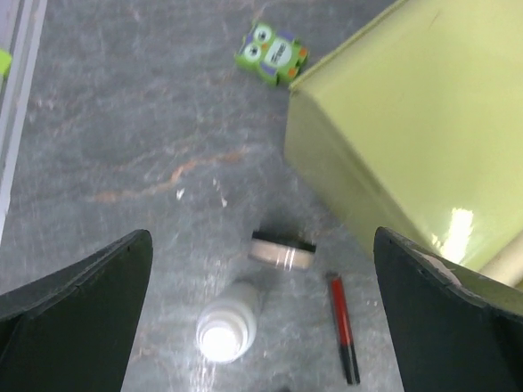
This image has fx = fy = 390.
Q: Horizontally speaking, is the white bottle at (227,322) between the red-black pencil at (334,278) and the right edge of the image?
A: no
Q: If the white bottle at (227,322) and the red-black pencil at (334,278) were slid sideways until both sat on one line of sight from the camera, which would be hidden behind the other, the red-black pencil at (334,278) or the white bottle at (227,322)?
A: the red-black pencil
Q: Starting at the red-black pencil at (334,278) in the picture, which direction, right or left, leads horizontally to the white bottle at (227,322)?
A: left
Q: If the two objects were actually the same size, which would look smaller in the image, the red-black pencil at (334,278) or the white bottle at (227,322)?
A: the red-black pencil
